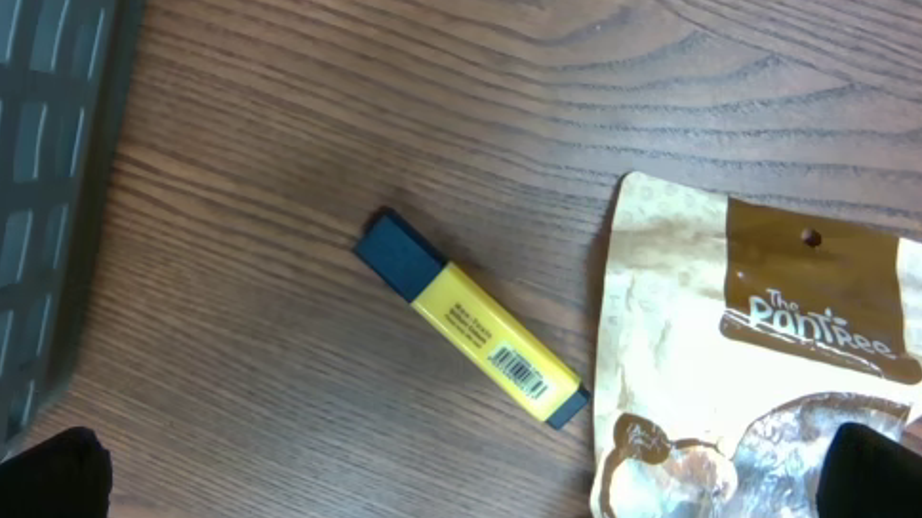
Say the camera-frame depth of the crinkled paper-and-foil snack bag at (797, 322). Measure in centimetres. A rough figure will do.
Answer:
Maybe 22 cm.
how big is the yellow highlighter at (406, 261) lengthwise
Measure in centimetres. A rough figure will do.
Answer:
Maybe 11 cm.
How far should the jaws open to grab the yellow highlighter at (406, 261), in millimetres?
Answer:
I'd say 24 mm.
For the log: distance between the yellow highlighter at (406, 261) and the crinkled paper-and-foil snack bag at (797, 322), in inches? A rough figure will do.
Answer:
About 6 in.
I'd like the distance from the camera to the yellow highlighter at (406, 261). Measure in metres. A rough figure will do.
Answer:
The depth is 0.25 m.
